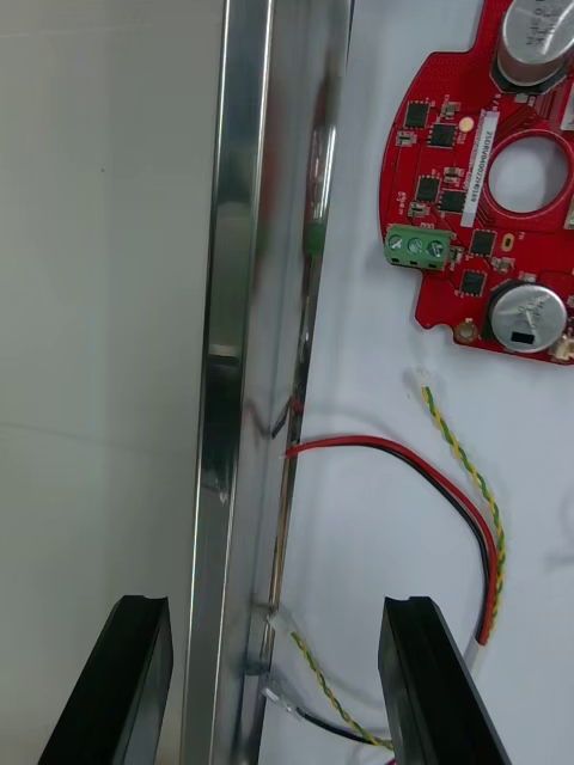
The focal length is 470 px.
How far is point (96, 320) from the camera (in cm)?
15.9
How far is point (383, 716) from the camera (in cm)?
17.8
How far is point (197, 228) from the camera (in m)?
0.144
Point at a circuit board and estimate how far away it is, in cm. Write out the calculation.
Pixel: (435, 200)
Edge pixels: (476, 37), (476, 347)
Size in pixels = 347 - 37 = 310 px
True size ≈ 7.8 cm
Depth = focal length · true size / size in pixels = 470 · 7.8 / 310 = 11.8 cm
